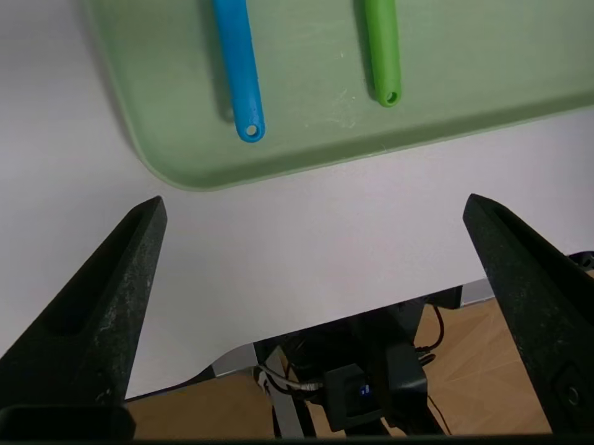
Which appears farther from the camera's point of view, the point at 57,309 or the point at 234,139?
the point at 234,139

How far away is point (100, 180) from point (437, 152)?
0.20 meters

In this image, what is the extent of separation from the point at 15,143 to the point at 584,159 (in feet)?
1.18

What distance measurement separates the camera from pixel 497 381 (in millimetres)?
2107

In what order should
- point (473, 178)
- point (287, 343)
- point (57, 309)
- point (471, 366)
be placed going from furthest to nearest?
point (471, 366) > point (287, 343) > point (473, 178) > point (57, 309)

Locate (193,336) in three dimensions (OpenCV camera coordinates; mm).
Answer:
(-75, 83, 288)

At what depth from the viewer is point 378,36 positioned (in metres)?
0.20

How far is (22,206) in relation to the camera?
0.21 metres

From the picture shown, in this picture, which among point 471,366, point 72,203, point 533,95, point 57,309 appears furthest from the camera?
point 471,366

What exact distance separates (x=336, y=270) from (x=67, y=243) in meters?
0.17

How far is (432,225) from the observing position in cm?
28.9

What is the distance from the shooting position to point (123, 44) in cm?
17.9

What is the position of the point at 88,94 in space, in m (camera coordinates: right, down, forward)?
(-0.101, -0.062, 0.187)

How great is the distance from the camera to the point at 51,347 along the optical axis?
69 mm

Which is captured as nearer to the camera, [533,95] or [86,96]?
[86,96]

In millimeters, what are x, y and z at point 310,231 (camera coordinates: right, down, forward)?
(9, 6, 265)

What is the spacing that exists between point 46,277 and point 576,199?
1.237ft

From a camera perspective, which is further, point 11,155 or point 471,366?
point 471,366

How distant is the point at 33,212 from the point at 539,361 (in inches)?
9.19

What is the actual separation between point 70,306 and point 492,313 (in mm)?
1996

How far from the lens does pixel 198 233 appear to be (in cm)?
24.3

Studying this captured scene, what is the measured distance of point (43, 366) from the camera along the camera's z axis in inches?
2.59

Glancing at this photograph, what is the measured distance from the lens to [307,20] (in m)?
0.20
